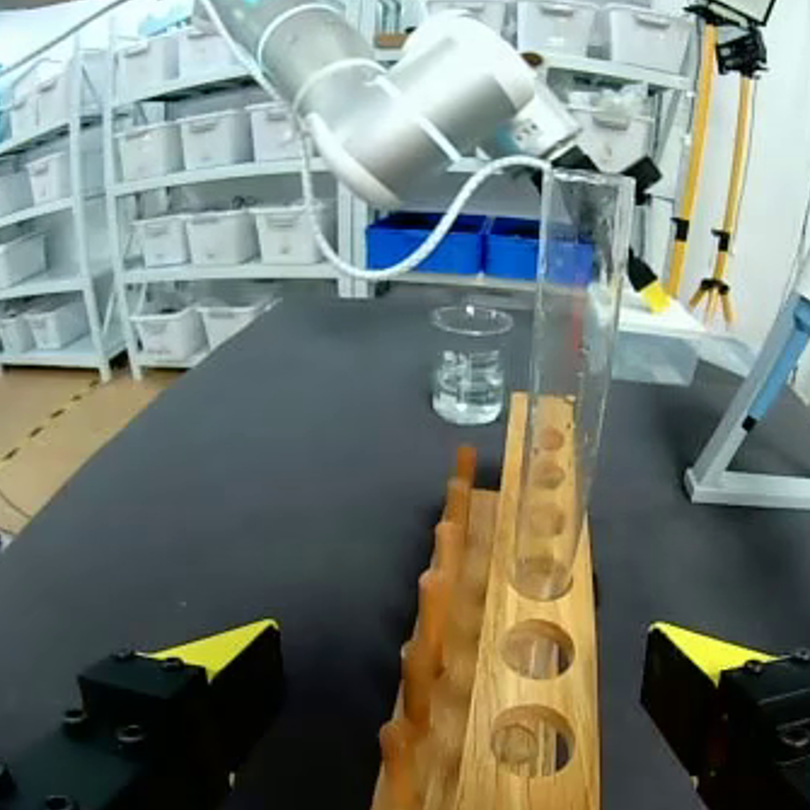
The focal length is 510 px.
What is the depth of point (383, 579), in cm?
27.2
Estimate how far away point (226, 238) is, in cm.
174.8
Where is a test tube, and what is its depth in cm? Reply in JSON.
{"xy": [588, 206], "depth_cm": 9.9}
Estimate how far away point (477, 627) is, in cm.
22.9
